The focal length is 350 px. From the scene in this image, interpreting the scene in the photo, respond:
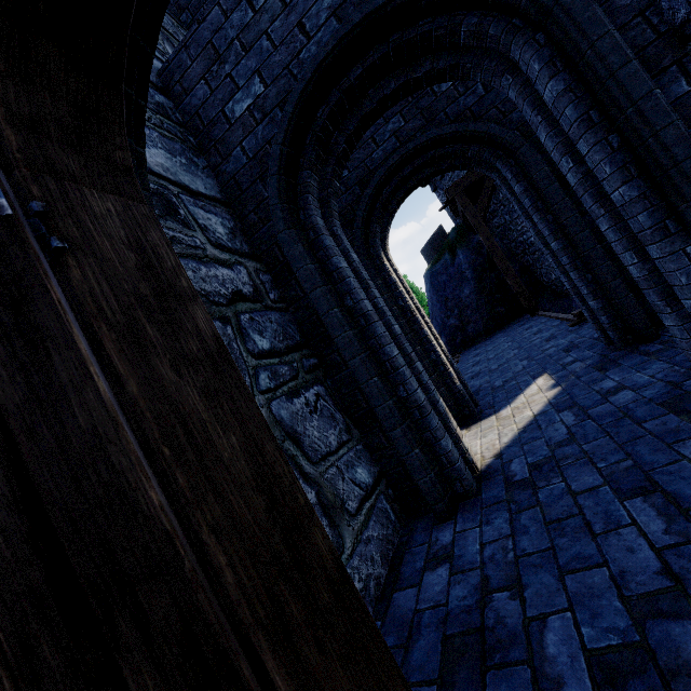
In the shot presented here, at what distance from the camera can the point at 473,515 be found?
2336mm

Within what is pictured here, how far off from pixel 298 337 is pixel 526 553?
208 centimetres

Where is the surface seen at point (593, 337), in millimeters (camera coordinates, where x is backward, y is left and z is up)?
(-4906, -3519, 115)

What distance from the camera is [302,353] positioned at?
282 cm

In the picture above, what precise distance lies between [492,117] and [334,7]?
7.62ft

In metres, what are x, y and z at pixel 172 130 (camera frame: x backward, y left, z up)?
(-2.94, 1.48, 1.84)

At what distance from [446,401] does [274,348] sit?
2.63 metres

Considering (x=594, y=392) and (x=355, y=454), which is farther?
(x=594, y=392)

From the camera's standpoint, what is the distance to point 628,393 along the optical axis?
2.77m

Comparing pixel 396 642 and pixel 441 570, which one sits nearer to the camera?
pixel 396 642

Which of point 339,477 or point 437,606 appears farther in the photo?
point 339,477

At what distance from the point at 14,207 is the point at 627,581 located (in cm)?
219

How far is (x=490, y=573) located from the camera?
5.77ft

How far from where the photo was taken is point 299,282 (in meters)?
2.96

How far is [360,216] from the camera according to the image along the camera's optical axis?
14.6 feet

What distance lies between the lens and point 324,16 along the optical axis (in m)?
2.64

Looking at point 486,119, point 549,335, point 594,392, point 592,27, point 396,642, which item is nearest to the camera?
point 396,642

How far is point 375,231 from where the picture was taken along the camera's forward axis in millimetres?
4633

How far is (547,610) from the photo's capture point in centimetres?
141

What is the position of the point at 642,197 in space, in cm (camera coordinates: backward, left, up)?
(-204, -175, 87)

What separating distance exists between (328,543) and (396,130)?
4.86 metres

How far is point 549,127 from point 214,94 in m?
2.76

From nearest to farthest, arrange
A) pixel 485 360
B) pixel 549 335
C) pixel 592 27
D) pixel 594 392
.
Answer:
1. pixel 592 27
2. pixel 594 392
3. pixel 549 335
4. pixel 485 360
